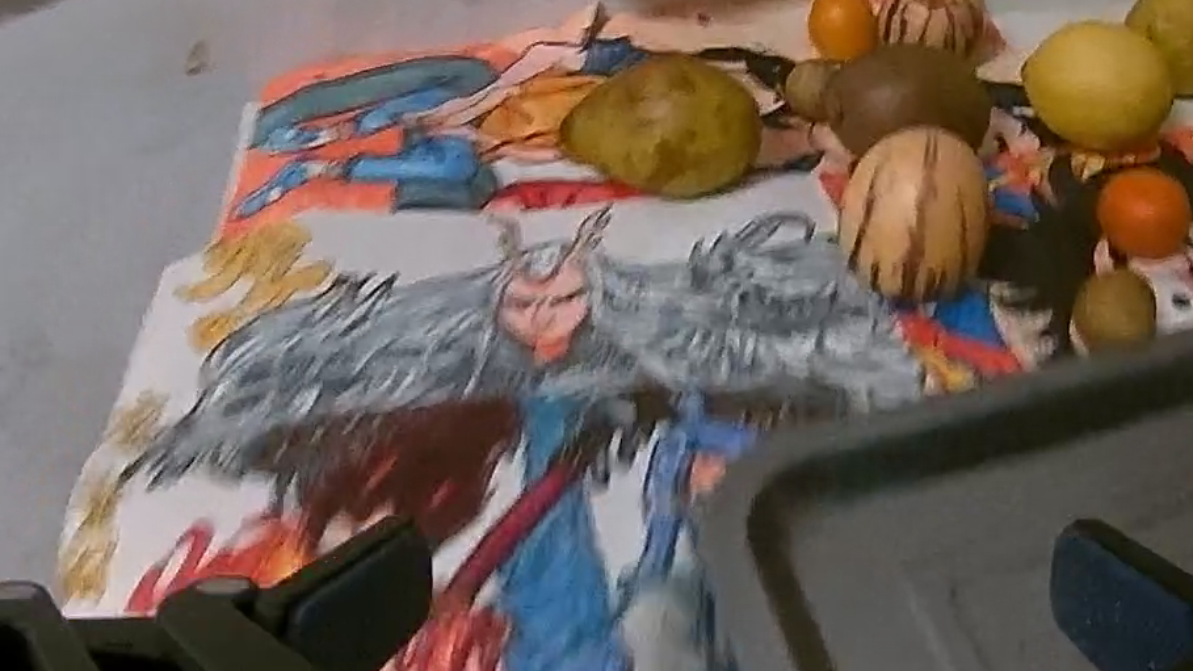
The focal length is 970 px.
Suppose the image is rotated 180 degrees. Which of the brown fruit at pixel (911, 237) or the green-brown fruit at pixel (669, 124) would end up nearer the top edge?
The brown fruit.
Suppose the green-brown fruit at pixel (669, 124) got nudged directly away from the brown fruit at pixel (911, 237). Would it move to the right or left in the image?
Left.
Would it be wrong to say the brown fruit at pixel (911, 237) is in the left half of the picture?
Yes.
